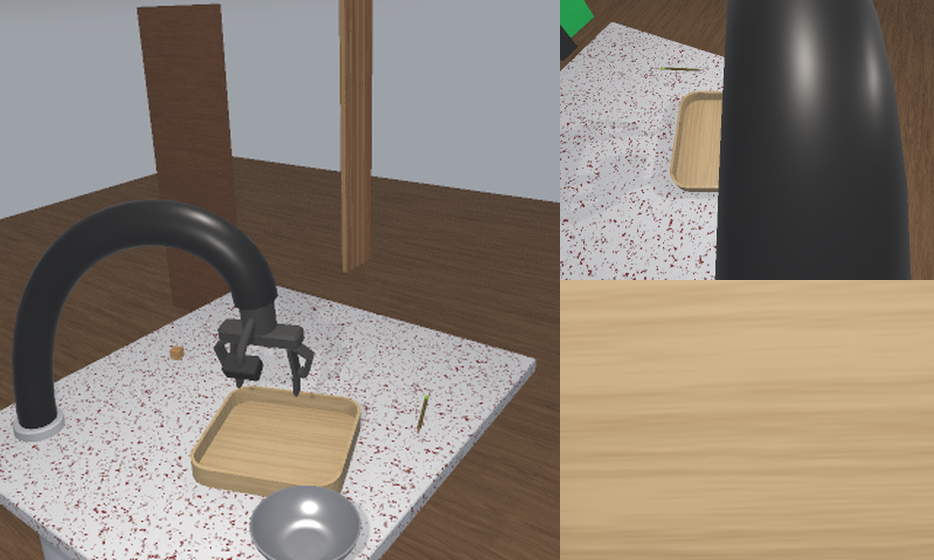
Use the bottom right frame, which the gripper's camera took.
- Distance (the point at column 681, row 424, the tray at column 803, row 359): 52 mm.
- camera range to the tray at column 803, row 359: 228 mm.
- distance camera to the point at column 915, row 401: 232 mm.
